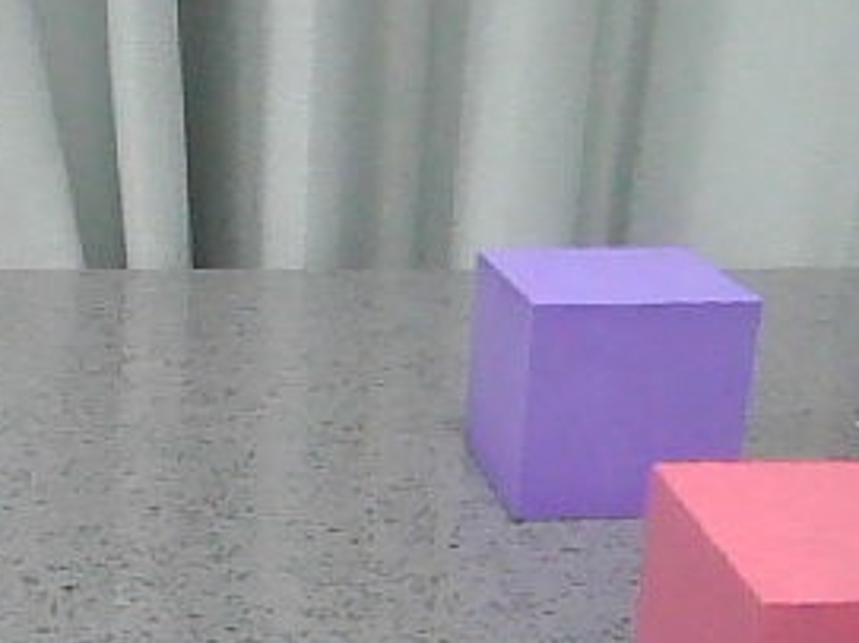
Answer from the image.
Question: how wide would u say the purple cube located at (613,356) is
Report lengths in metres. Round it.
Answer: about 0.08 m

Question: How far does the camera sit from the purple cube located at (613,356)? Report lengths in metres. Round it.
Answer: about 0.40 m

